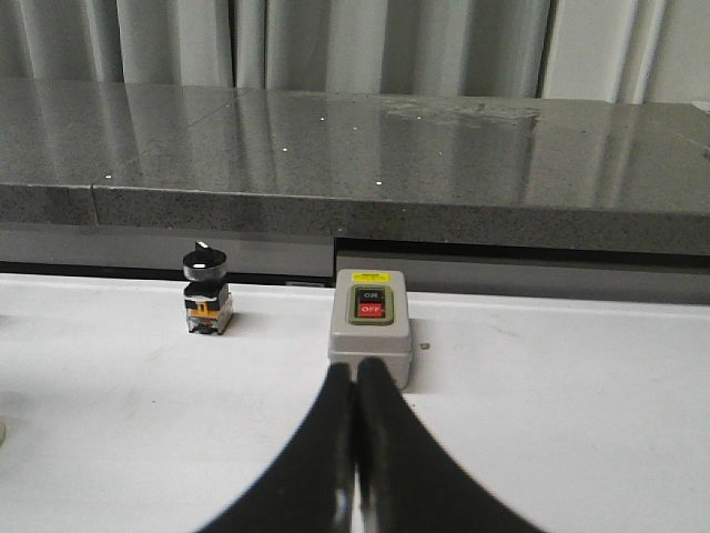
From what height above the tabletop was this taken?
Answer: ~10.4 in.
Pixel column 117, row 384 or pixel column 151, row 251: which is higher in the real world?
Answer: Pixel column 151, row 251.
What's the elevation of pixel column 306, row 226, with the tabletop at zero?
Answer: ~2.7 in.
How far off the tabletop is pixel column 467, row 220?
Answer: ~3.2 in.
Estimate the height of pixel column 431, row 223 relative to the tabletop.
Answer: ~3.0 in.
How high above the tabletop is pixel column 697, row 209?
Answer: ~3.8 in.
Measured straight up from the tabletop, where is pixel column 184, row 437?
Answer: ~0.0 in.
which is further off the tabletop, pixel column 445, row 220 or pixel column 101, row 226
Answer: Pixel column 445, row 220.
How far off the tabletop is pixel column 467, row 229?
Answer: ~2.9 in.
